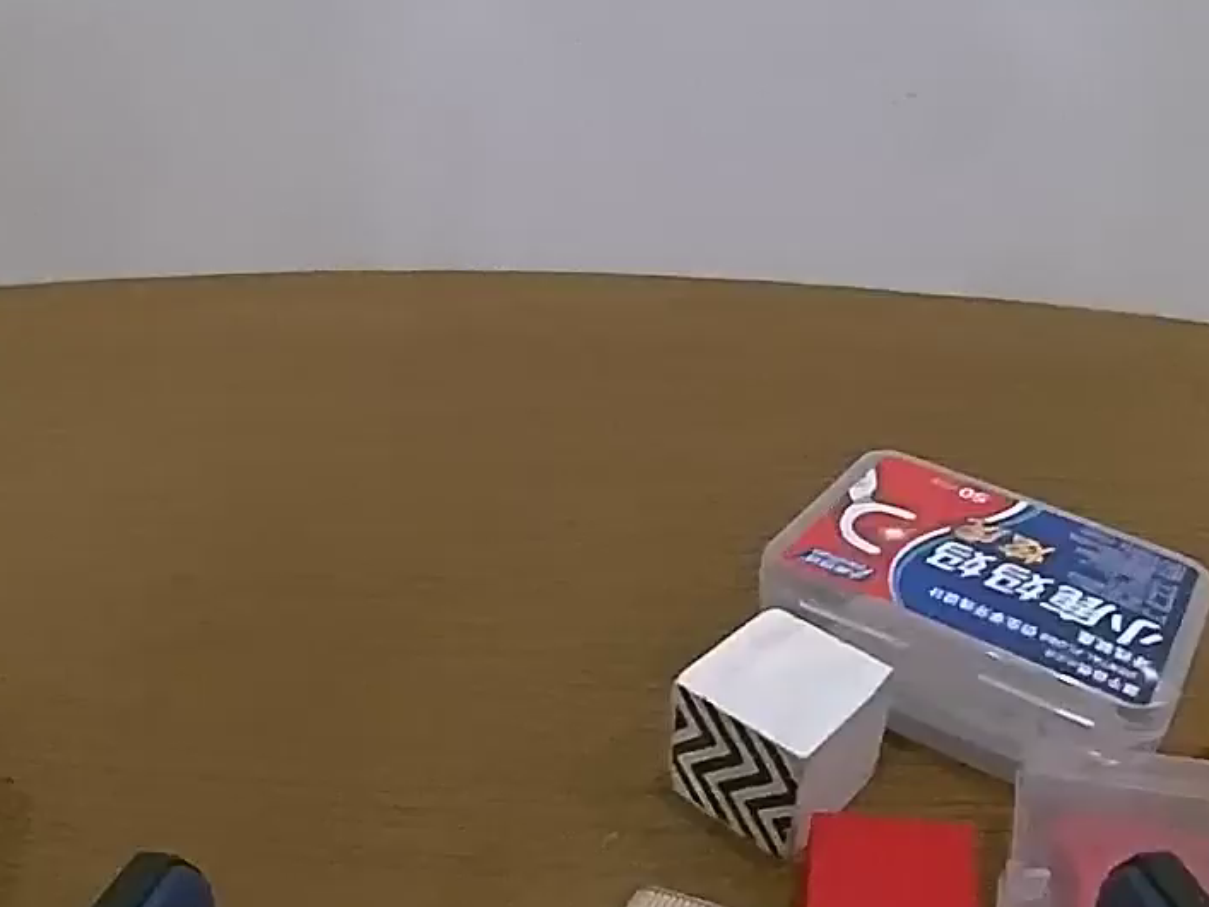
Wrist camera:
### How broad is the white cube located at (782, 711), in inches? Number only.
1.4

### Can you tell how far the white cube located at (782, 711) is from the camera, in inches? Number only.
6.3

